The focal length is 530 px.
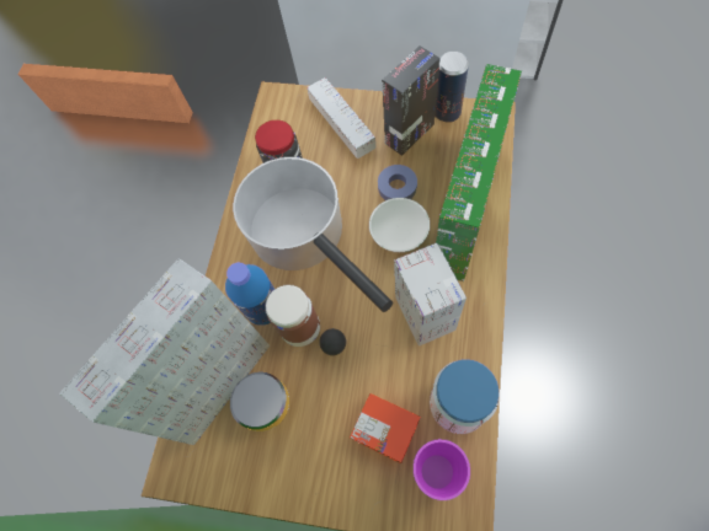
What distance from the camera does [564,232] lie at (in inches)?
68.67

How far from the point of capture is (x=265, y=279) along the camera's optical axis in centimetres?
79.3

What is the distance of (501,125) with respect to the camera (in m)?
0.761

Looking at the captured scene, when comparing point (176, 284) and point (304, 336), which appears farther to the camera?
point (304, 336)

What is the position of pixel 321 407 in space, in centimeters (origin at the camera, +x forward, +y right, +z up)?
(82.1, -5.0, -21.9)

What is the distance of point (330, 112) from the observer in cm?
100.0

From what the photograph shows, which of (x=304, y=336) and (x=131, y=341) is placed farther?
(x=304, y=336)

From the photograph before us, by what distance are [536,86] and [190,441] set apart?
178.4 cm

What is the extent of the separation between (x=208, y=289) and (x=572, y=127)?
170.0 cm

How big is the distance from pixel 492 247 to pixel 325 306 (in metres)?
0.302

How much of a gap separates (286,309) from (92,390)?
276mm

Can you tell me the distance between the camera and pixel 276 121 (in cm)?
91.2

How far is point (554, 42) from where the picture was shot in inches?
81.37

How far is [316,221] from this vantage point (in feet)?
3.099

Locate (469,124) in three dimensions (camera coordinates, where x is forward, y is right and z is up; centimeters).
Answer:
(76.6, 16.7, 20.5)

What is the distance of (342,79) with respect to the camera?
4.442ft

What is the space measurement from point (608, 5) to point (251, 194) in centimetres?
194.4

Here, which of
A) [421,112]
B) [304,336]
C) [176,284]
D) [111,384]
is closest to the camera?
[111,384]

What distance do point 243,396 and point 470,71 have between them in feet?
3.007

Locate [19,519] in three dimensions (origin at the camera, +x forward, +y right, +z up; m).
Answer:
(0.536, -0.331, -0.251)

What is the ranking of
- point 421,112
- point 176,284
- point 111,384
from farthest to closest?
point 421,112, point 176,284, point 111,384

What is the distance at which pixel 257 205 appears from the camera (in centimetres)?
95.7
